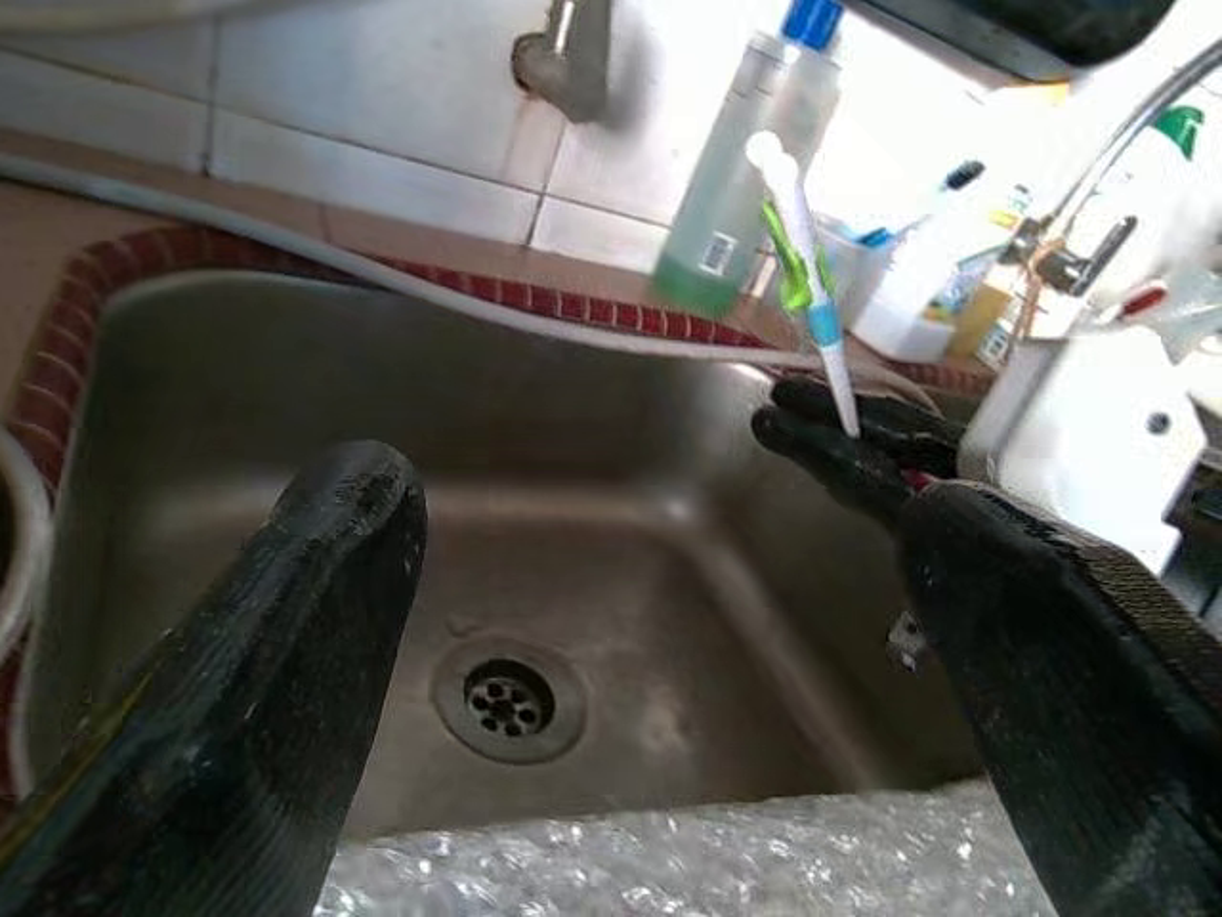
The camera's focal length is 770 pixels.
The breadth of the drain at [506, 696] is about 3.3 in.
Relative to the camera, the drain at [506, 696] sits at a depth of 16.9 in.
